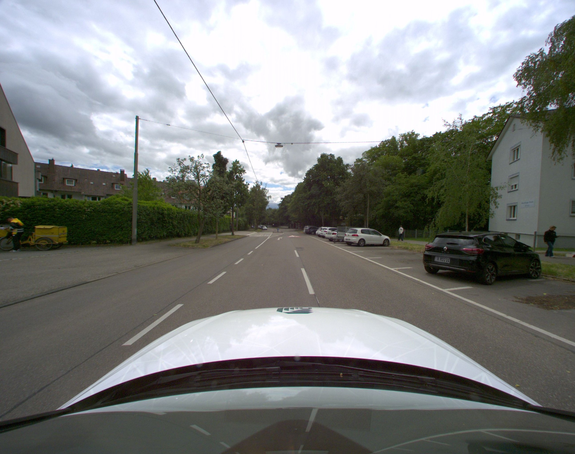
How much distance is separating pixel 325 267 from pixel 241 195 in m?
22.3

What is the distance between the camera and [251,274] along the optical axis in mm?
6893

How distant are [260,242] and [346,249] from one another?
9341mm

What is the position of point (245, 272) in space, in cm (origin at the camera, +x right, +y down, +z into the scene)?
(-153, 154, 718)

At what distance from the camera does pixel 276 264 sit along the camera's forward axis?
342 inches

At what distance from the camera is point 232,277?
6.52 meters

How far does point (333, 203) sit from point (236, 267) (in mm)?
34999

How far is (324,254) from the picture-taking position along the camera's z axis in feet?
37.7

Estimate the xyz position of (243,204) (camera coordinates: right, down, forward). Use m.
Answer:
(-6.62, -2.86, 29.55)

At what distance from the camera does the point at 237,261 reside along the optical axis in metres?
9.49

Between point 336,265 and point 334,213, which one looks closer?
point 336,265

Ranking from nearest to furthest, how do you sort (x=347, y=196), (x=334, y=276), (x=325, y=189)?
(x=334, y=276) → (x=347, y=196) → (x=325, y=189)

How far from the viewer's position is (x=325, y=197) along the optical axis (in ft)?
120

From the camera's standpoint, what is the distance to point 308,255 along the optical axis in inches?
442

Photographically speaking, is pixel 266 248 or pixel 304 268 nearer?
pixel 304 268

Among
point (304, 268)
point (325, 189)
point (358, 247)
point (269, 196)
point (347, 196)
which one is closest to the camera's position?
point (304, 268)

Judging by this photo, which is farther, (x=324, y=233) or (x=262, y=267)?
(x=324, y=233)

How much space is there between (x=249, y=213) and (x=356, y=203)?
39420 mm

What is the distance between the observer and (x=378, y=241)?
56.3 feet

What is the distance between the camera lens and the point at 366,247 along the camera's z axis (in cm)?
1572

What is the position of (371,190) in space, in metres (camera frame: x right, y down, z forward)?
(9.15, -4.00, 24.69)

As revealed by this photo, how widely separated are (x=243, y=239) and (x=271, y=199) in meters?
50.0

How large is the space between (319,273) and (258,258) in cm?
429
